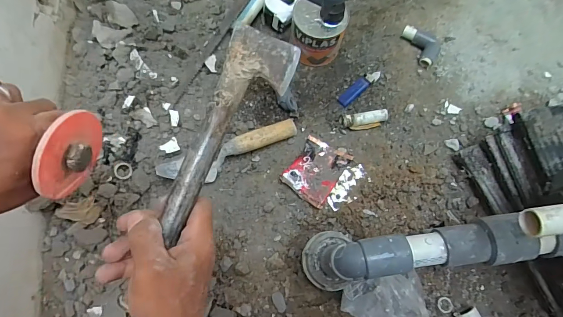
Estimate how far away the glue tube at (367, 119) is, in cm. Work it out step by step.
Edges: (341, 122), (388, 114)
Real span ≈ 8.9 cm
Span in pixels = sqrt((388 - 341)^2 + (122 - 114)^2) = 48 px
Focal length ≈ 340 px
Distance from the camera = focal length * real span / span in pixels = 340 * 8.9 / 48 = 63.0 cm
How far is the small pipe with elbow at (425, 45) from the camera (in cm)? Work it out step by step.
Edges: (406, 25), (434, 62)
Real span ≈ 9.4 cm
Span in pixels = sqrt((434 - 406)^2 + (62 - 25)^2) = 46 px
Distance from the camera = focal length * real span / span in pixels = 340 * 9.4 / 46 = 69.5 cm
